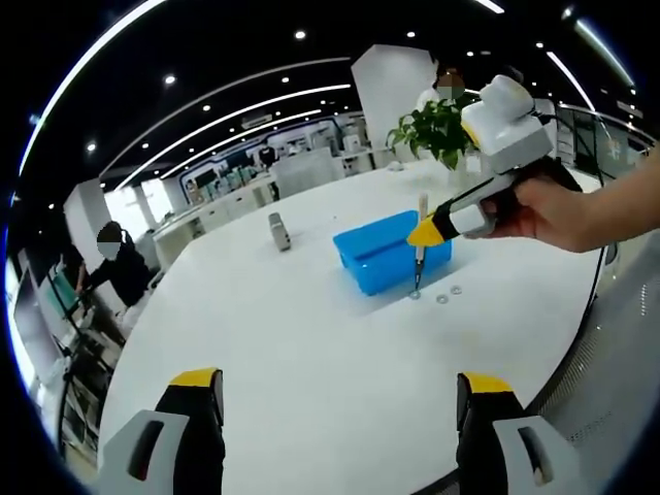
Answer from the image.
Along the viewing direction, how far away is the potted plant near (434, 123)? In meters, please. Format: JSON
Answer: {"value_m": 0.534}
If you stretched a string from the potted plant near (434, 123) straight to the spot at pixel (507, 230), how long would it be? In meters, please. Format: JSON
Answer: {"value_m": 0.565}
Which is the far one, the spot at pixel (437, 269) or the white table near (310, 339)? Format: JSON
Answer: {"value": "spot at pixel (437, 269)"}
